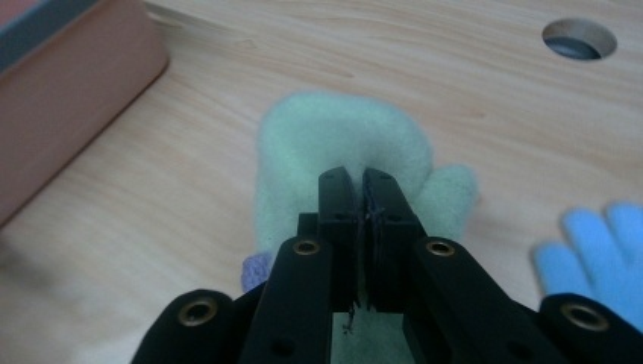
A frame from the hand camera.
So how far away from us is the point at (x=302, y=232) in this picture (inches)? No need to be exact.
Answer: 3
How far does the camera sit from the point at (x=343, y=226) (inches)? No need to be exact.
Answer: 3
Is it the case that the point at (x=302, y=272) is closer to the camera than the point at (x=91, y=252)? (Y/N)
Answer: Y
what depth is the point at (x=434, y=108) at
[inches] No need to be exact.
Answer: 9
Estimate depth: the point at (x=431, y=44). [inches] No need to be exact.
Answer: 10
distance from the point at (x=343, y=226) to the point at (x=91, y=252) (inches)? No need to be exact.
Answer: 8
